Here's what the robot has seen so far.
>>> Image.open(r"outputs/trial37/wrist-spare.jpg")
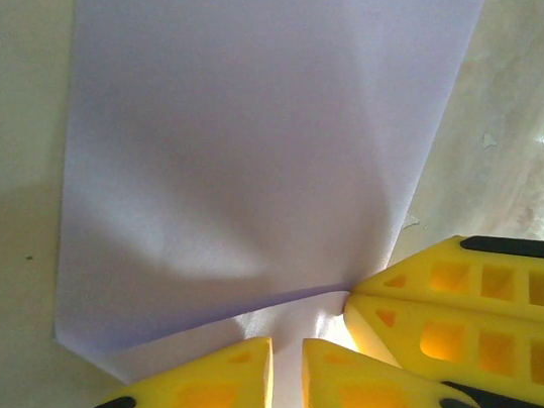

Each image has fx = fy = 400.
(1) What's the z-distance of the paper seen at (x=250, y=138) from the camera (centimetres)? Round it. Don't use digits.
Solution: Seven centimetres
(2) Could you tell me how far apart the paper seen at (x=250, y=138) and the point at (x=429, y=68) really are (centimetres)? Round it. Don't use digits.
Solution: Six centimetres
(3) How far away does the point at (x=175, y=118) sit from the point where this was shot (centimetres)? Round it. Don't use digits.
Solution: Six centimetres
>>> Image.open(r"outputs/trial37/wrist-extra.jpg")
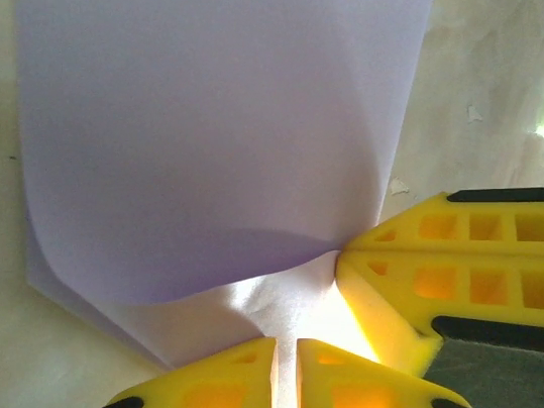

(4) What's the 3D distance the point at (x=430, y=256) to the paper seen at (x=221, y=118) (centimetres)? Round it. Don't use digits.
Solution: Six centimetres
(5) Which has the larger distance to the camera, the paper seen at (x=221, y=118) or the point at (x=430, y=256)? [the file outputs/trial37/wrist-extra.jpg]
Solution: The point at (x=430, y=256)
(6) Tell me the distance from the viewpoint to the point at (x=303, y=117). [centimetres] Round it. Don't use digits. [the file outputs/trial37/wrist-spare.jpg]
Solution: Eight centimetres
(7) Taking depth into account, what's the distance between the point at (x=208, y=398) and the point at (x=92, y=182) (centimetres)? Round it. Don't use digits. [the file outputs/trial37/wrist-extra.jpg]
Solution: Four centimetres
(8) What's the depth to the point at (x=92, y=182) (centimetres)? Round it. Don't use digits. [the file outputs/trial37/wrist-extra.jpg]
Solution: Seven centimetres
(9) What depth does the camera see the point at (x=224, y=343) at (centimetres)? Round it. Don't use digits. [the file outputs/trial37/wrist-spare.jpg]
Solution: Nine centimetres
